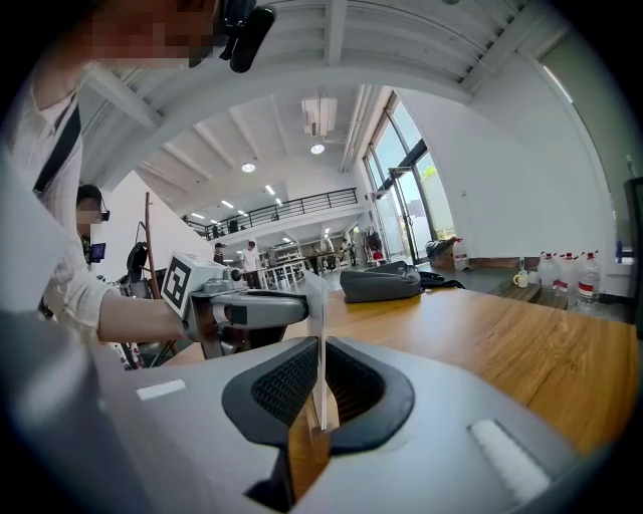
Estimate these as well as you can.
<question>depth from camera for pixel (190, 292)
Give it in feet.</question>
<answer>Around 0.5 feet.</answer>
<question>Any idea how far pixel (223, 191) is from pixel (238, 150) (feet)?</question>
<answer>Around 6.1 feet.</answer>
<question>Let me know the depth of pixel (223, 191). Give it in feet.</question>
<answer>Around 18.2 feet.</answer>
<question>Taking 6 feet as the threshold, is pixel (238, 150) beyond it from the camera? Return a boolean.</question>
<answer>True</answer>
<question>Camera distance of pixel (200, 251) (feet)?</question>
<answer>Around 13.2 feet.</answer>
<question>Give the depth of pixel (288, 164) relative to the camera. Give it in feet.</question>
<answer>Around 18.8 feet.</answer>
